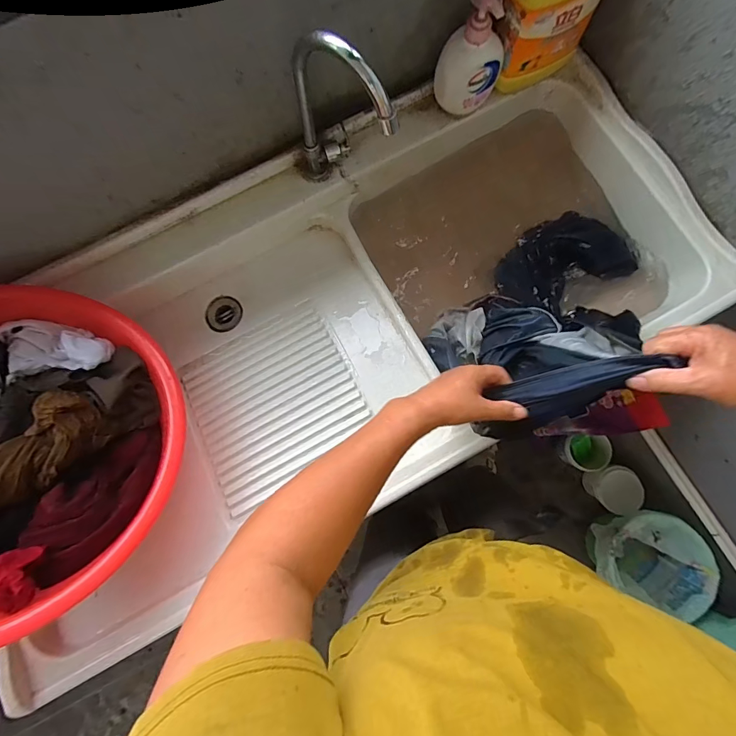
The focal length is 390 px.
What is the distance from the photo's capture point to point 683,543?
3.405 ft

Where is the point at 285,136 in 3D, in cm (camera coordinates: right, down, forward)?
(-12.9, -36.7, 60.8)

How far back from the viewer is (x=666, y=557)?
3.572ft

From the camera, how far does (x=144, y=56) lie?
1.343ft

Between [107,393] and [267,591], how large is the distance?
1.434 feet

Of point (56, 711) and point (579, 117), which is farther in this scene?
point (56, 711)

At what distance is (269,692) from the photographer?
8.20 inches

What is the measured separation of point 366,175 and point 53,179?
43.9cm

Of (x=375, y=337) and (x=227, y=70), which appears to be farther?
(x=375, y=337)

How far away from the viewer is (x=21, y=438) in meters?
0.514

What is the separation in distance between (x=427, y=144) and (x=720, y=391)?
556 millimetres

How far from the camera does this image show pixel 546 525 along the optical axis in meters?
0.469

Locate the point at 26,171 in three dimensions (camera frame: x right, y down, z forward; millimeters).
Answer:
(-417, -242, 479)

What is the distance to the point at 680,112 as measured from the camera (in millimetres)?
549

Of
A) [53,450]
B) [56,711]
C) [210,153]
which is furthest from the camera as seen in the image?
[56,711]

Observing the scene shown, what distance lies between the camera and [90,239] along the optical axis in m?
0.616

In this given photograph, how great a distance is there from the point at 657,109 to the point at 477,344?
44.9cm

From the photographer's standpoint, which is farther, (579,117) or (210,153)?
(579,117)

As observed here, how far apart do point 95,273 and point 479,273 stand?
0.654 m

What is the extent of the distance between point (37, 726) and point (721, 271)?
7.089ft

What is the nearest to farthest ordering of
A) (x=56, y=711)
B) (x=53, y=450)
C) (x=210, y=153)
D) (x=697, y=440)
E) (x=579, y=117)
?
(x=53, y=450), (x=210, y=153), (x=579, y=117), (x=697, y=440), (x=56, y=711)

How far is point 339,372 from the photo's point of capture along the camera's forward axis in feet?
2.131

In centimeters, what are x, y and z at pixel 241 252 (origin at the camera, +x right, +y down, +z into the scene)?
(-21.7, -20.2, 67.6)
